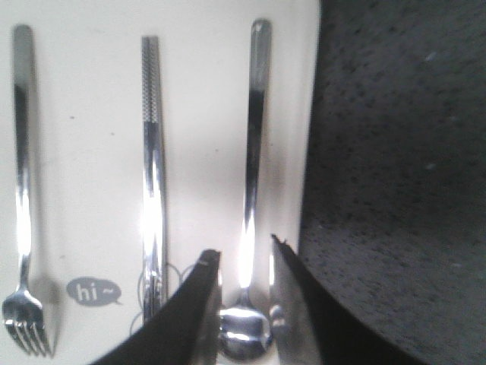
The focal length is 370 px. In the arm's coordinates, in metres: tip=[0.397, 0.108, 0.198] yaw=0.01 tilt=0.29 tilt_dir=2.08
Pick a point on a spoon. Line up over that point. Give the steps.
Spoon: at (245, 334)
Spot straight below the gripper: (271, 217)
Offset right in the picture: about -0.016 m
Offset up in the picture: about -0.067 m
Picture right, in the arm's axes = (cos(yaw), sin(yaw)) = (cos(0.01), sin(0.01)) = (1.000, 0.010)
Picture up, in the arm's axes = (-sin(yaw), cos(yaw)) = (-0.010, 1.000)
Move = offset right * picture right + offset up * picture up = -0.016 * (1.000, 0.010) + (-0.067) * (-0.010, 1.000) = (-0.015, -0.067) m
Goal = tip + move = (0.397, 0.108) + (-0.015, -0.067) = (0.382, 0.041) m
Length of the move = sqrt((-0.015)^2 + (-0.067)^2) = 0.069 m
Lined up before the move (within 0.02 m)? 0.069 >= 0.02, so no
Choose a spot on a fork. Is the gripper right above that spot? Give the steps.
Fork: at (20, 308)
Spot straight below the gripper: (271, 217)
Offset right in the picture: about -0.136 m
Offset up in the picture: about -0.047 m
Picture right, in the arm's axes = (cos(yaw), sin(yaw)) = (cos(0.01), sin(0.01)) = (1.000, 0.010)
Picture up, in the arm's axes = (-sin(yaw), cos(yaw)) = (-0.010, 1.000)
Move = offset right * picture right + offset up * picture up = -0.136 * (1.000, 0.010) + (-0.047) * (-0.010, 1.000) = (-0.136, -0.048) m
Goal = tip + move = (0.397, 0.108) + (-0.136, -0.048) = (0.261, 0.060) m
Length of the move = sqrt((-0.136)^2 + (-0.048)^2) = 0.144 m
Lined up (within 0.02 m)? 0.144 >= 0.02, so no
